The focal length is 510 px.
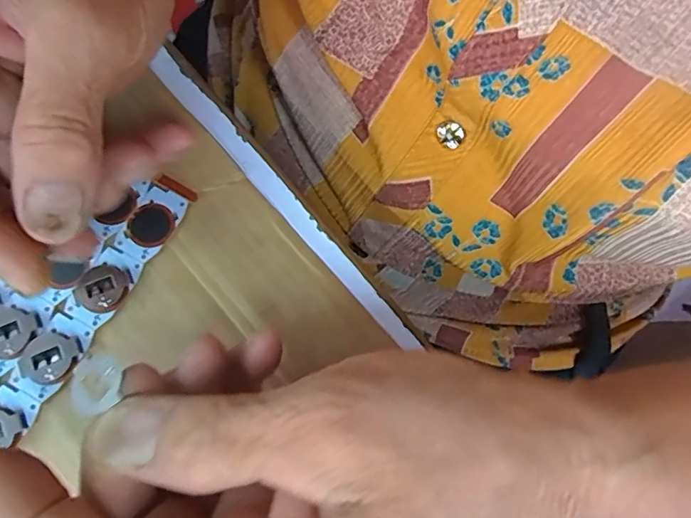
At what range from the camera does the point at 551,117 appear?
18.9 cm

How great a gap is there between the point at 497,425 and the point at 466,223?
14.0 cm

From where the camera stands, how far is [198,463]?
11.7 cm

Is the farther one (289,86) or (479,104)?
(289,86)

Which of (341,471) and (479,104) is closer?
(341,471)

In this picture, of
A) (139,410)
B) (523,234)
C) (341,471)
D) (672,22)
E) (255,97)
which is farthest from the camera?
(255,97)

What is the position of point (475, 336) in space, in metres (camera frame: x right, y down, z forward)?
(0.087, 0.052, 0.341)

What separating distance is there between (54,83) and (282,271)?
101 mm

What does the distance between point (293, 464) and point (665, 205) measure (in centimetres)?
15.8

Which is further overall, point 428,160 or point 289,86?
point 289,86

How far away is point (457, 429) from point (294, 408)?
0.037 m

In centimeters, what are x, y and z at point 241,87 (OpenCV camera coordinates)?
(-6.9, -11.5, 34.0)

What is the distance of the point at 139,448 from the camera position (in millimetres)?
127

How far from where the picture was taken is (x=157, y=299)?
0.642 feet

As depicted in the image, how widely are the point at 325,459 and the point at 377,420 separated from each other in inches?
0.55

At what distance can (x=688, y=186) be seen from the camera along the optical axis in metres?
0.178

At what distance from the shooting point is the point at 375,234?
0.283 meters

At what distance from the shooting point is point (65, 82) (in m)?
0.138

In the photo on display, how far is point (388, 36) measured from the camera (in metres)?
0.213

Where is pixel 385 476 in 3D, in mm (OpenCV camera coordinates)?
(9, 47, 109)

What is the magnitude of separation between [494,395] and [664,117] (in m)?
0.115

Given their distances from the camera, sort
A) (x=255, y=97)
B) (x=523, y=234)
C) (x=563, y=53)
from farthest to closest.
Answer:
(x=255, y=97) > (x=523, y=234) > (x=563, y=53)

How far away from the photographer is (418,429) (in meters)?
0.113
